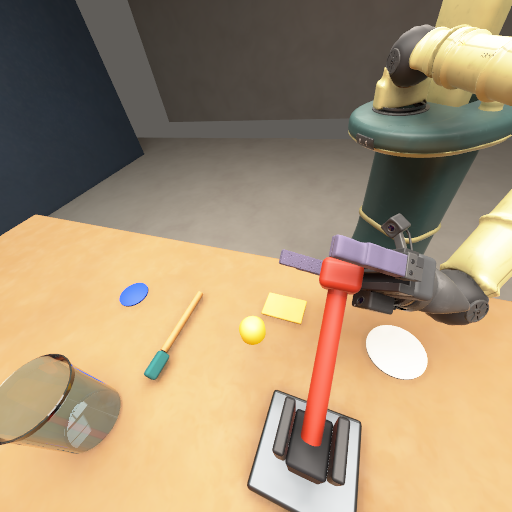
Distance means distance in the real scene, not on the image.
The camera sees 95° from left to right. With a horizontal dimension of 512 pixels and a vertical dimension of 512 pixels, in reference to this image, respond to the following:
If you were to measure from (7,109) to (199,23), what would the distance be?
9.654ft

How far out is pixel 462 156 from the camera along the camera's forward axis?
678mm

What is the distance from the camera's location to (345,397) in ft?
1.286

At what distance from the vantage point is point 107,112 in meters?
3.058

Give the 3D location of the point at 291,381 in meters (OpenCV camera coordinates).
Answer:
(0.063, 0.224, 0.419)

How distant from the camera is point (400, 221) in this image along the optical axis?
322mm

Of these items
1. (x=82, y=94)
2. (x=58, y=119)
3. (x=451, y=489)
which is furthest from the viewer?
(x=82, y=94)

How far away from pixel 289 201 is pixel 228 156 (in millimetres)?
1458

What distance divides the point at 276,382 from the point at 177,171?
3160 millimetres

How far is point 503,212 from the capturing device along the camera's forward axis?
0.295 meters

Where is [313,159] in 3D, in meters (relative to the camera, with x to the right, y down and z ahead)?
(0.697, -1.169, 2.847)

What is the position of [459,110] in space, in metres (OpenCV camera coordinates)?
(0.506, -0.362, 0.585)

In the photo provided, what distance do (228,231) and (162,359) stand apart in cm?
164.8

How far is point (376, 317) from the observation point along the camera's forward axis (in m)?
0.485

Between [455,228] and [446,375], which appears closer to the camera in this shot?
[446,375]

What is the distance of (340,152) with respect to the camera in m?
2.894

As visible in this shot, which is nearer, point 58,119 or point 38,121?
point 38,121

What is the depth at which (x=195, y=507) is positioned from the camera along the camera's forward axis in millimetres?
322

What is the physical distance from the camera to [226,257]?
2.178ft

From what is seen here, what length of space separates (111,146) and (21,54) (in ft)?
3.547

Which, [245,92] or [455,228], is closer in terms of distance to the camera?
[455,228]

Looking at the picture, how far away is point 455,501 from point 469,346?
0.772 feet

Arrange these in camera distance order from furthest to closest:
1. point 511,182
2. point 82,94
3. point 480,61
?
point 82,94 → point 511,182 → point 480,61
